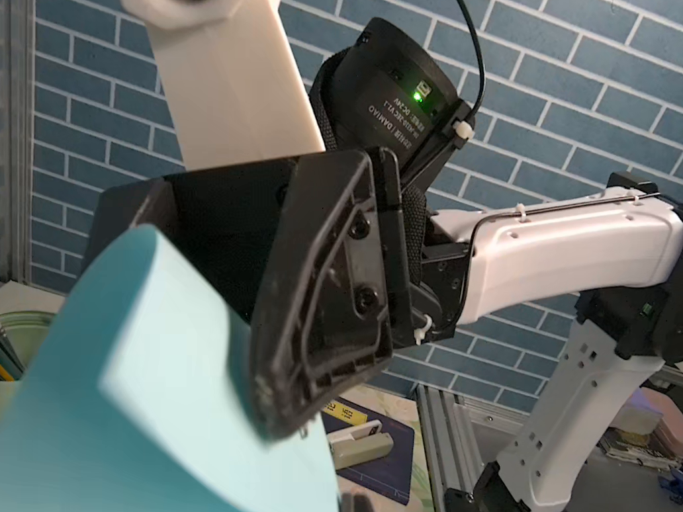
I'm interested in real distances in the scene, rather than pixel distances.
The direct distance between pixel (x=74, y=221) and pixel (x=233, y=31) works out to 706 millimeters.
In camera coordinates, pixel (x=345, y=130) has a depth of 206 millimeters.
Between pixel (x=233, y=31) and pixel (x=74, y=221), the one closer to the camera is pixel (x=233, y=31).
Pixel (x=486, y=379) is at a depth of 796 millimeters.
